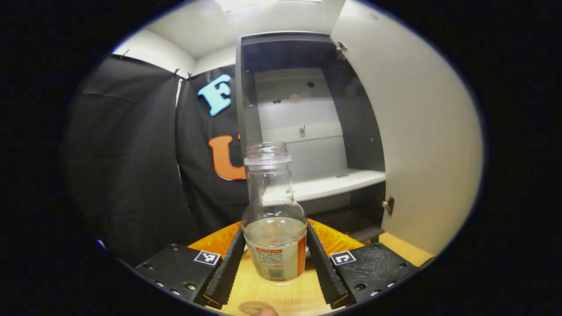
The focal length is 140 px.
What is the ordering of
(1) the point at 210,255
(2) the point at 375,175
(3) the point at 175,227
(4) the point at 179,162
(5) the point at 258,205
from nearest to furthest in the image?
(1) the point at 210,255 → (5) the point at 258,205 → (2) the point at 375,175 → (3) the point at 175,227 → (4) the point at 179,162

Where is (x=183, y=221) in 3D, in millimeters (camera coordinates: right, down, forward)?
(-583, 419, 623)

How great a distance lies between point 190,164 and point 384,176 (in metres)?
0.927

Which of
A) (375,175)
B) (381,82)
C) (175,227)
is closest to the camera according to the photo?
(381,82)

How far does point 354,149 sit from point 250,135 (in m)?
0.383

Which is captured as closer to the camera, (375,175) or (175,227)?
(375,175)

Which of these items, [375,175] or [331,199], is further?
[331,199]

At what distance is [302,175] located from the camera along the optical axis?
554 millimetres

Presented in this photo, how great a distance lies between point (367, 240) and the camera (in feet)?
0.939

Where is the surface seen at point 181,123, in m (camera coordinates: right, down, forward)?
(-0.655, -0.277, 0.735)

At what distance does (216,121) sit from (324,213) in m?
0.820

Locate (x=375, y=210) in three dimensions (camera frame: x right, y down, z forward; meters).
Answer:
(0.297, 0.177, 0.337)

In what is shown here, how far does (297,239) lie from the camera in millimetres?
96

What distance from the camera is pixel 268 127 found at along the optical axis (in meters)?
0.559

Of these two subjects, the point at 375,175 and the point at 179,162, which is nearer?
the point at 375,175

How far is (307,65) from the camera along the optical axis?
53.4 centimetres

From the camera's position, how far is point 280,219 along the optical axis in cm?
9.9

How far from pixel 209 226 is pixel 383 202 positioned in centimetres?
92.8

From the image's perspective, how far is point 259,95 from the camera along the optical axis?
56.5cm

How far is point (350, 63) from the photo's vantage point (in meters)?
0.304

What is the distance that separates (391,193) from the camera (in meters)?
0.265

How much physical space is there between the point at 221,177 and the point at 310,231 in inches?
28.13

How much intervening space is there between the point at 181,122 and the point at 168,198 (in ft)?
1.816
